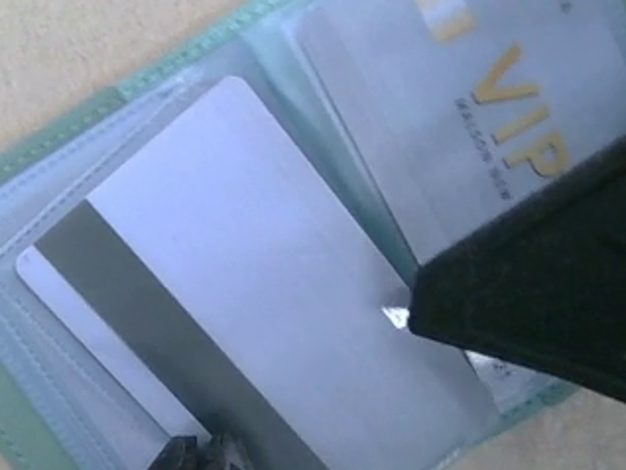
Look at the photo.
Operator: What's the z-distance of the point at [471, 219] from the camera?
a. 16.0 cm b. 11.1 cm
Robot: a
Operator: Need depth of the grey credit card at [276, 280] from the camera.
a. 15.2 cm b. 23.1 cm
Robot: a
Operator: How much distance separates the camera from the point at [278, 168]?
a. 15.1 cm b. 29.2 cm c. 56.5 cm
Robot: a
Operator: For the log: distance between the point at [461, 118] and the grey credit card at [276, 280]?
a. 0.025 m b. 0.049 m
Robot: b
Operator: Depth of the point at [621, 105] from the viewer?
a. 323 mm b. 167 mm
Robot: b
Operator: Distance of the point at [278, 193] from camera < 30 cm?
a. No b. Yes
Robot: b
